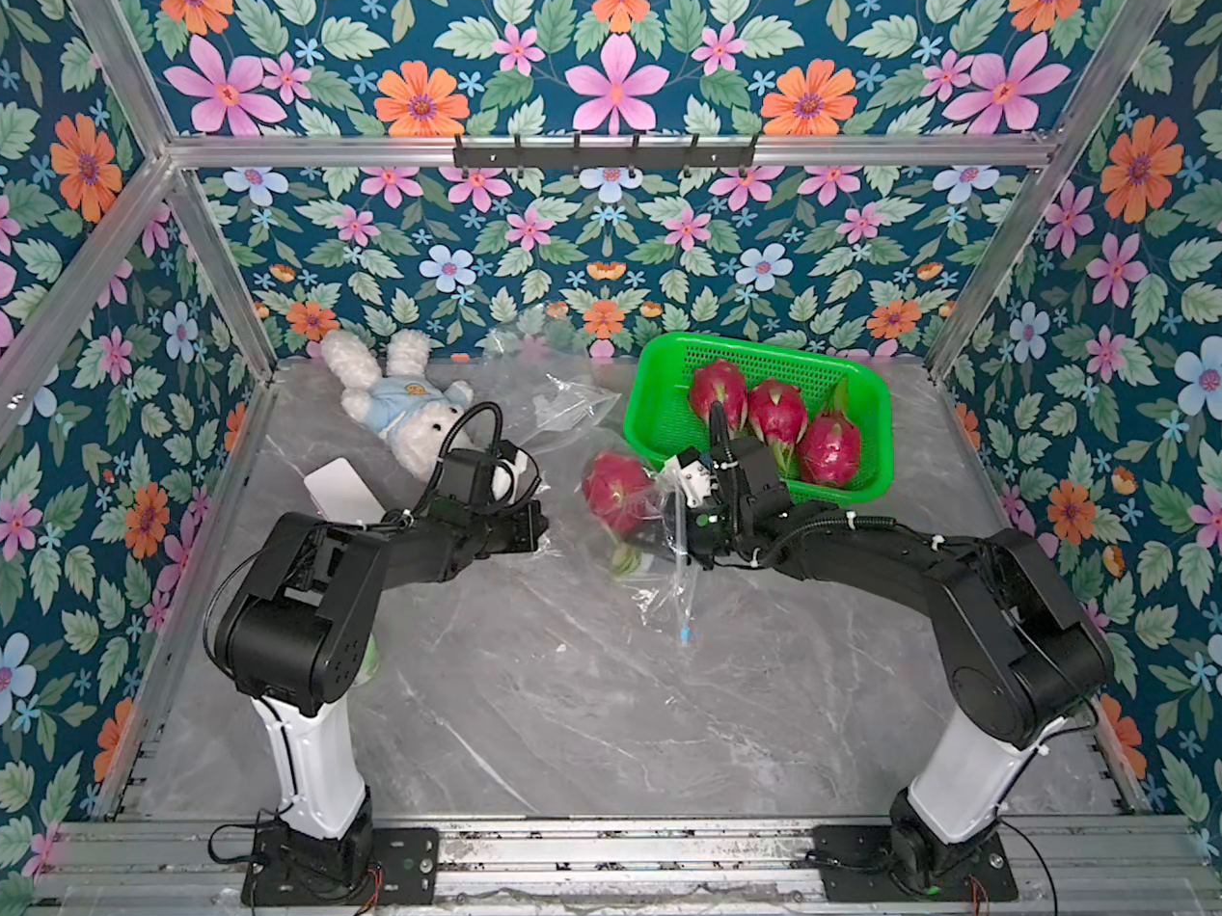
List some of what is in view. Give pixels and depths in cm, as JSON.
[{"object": "pink dragon fruit in right bag", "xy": [778, 410], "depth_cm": 104.5}, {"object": "black hook rail", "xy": [517, 155], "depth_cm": 92.7}, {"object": "green plastic basket", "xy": [661, 417], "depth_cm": 114.0}]
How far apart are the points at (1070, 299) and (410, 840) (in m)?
1.07
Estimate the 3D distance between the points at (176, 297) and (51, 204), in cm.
24.4
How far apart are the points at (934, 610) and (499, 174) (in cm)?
77.1
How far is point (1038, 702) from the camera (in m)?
0.48
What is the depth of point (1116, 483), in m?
0.88
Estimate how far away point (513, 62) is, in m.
0.87
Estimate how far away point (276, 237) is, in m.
1.06
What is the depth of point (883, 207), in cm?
103.5
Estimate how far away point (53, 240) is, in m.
0.77
